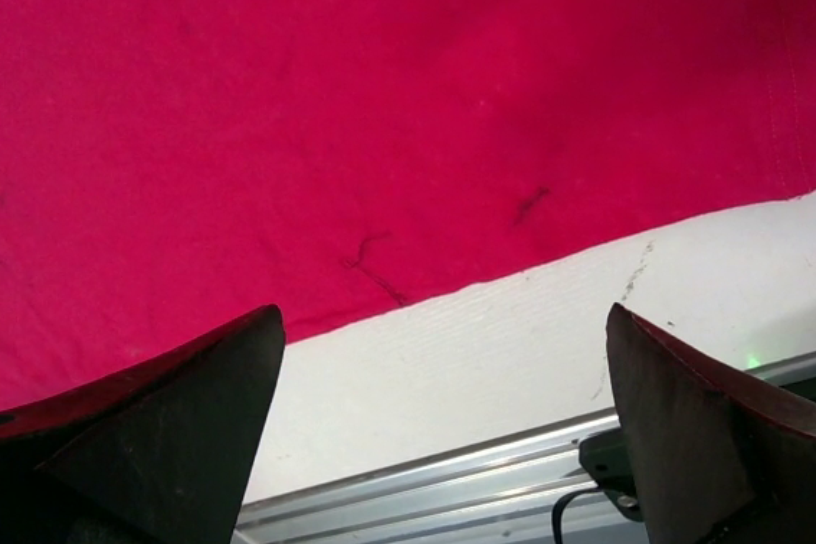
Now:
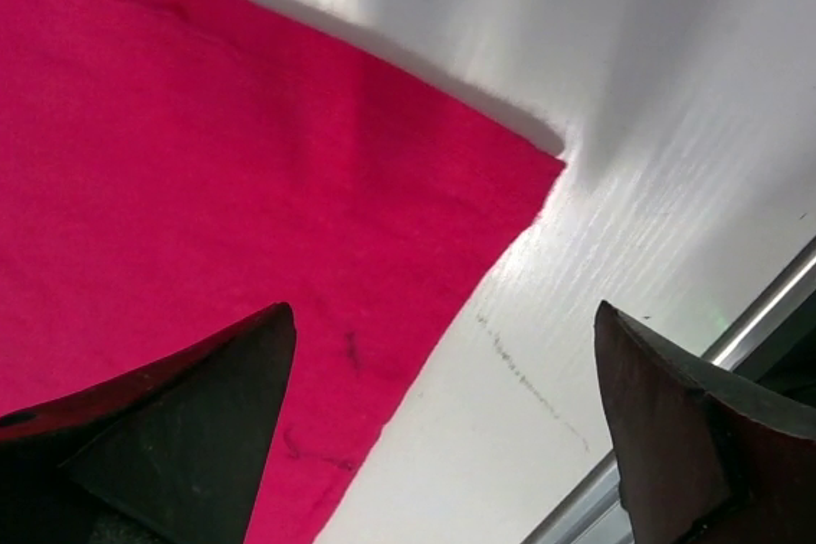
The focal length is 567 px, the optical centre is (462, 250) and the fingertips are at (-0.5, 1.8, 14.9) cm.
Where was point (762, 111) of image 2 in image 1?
out of view
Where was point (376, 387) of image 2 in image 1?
[516, 247]
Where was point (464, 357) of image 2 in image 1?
[601, 266]
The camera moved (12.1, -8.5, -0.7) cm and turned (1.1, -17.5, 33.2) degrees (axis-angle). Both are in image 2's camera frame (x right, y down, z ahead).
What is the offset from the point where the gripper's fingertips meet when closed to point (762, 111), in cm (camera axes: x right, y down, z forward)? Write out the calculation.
In image 1: out of view, so can't triangulate
Depth ≈ 14.9 cm
Right of the camera = (x - centre x) * depth / focal length = (762 - 462) * 14.9 / 567 = 7.9 cm
Down from the camera = (y - centre y) * depth / focal length = (111 - 250) * 14.9 / 567 = -3.7 cm
From the fingertips = (right, down, depth) - fingertips = (7.9, -3.7, 14.9) - (-0.5, 1.8, 14.9) = (8.4, -5.5, 0.0) cm
Would closing now pinch that exact spot? no
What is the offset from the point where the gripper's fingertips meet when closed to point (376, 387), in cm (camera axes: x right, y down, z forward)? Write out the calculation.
In image 1: (516, 247)
Lens distortion: small
With the camera's turn undone = (516, 247) rotated by (-1.1, 17.5, -33.2) degrees = (683, 175)
Shift in x = 683 - 376 = 307 px
Pixels from centre = 683 - 462 = 221 px
Depth = (focal length * move right - pixels from centre * move ahead) / shift = (567 * 12.1 - 221 * (-0.7)) / 307 = (6860.7 - (-154.7)) / 307 = 7015.4 / 307 = 22.9 cm
Right of the camera = (x - centre x) * depth / focal length = (376 - 462) * 22.9 / 567 = -3.5 cm
Down from the camera = (y - centre y) * depth / focal length = (387 - 250) * 22.9 / 567 = 5.5 cm
From the fingertips = (right, down, depth) - fingertips = (-3.5, 5.5, 22.9) - (-0.5, 1.8, 14.9) = (-3.0, 3.7, 8.0) cm
Would closing now pinch that exact spot? no
